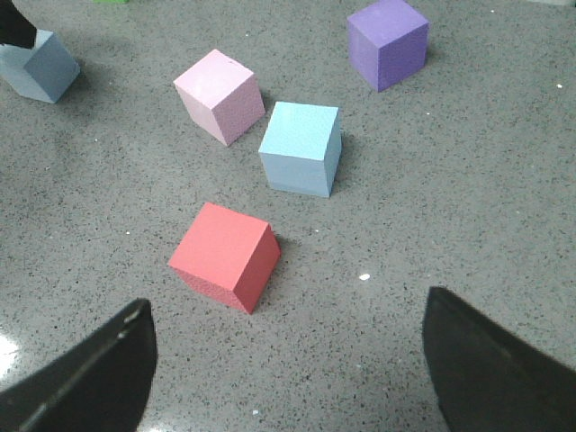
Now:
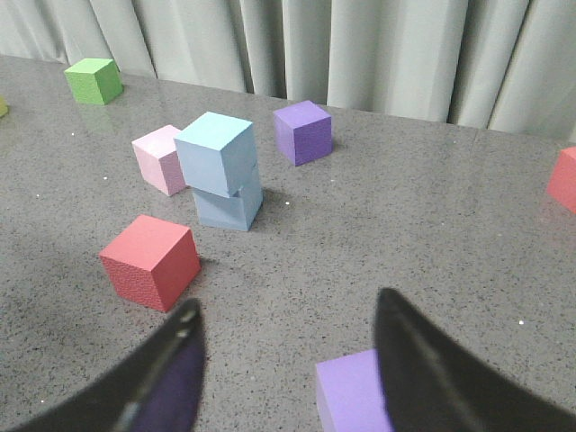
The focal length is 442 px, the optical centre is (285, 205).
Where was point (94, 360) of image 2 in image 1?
[183, 376]
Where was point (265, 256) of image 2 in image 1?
[355, 234]
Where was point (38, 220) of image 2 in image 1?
[84, 184]
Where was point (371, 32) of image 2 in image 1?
out of view
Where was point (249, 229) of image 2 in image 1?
[331, 195]
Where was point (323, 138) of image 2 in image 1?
[416, 52]
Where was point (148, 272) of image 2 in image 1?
[230, 290]
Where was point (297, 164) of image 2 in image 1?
[380, 89]
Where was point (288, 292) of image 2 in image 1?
[389, 288]
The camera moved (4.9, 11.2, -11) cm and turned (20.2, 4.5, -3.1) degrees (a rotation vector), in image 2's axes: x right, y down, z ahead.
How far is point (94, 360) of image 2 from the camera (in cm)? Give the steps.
Same point in image 1: (183, 376)
Lens distortion: small
Corrected for the turn = (183, 376) rotated by (-20.2, -4.5, 3.1) degrees = (99, 593)
Shift in y = 593 - 360 = 233 px
Pixels from centre = 593 - 205 = 388 px
Depth = (focal length * move down - pixels from centre * move ahead) / shift = (442 * 11.2 - 388 * (-11)) / 233 = (4950.4 - (-4268)) / 233 = 9218.4 / 233 = 39.6 cm
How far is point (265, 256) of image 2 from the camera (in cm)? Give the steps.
Same point in image 1: (355, 234)
Lens distortion: small
Corrected for the turn = (355, 234) rotated by (-20.2, -4.5, 3.1) degrees = (318, 404)
Shift in y = 404 - 256 = 148 px
Pixels from centre = 404 - 205 = 199 px
Depth = (focal length * move down - pixels from centre * move ahead) / shift = (442 * 11.2 - 199 * (-11)) / 148 = (4950.4 - (-2189)) / 148 = 7139.4 / 148 = 48.2 cm
